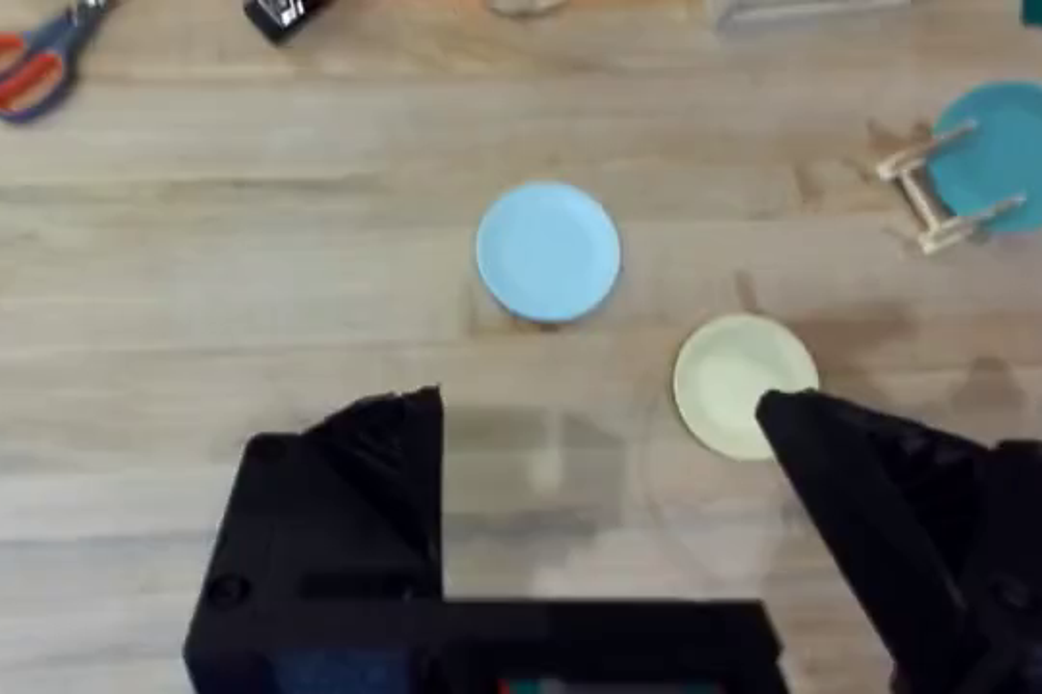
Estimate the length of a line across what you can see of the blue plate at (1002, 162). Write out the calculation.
Actual span ≈ 11.4 cm
Opposite edges: (996, 83), (996, 232)
Span in pixels = 232 - 83 = 149 px
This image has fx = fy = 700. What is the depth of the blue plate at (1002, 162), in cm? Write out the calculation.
Distance = focal length * actual span / span in pixels = 700 * 11.4 / 149 = 53.6 cm
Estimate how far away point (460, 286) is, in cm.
55.7
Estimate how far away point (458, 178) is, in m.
0.57
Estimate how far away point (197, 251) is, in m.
0.55
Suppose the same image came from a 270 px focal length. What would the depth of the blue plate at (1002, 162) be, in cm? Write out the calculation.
Distance = focal length * actual span / span in pixels = 270 * 11.4 / 149 = 20.7 cm
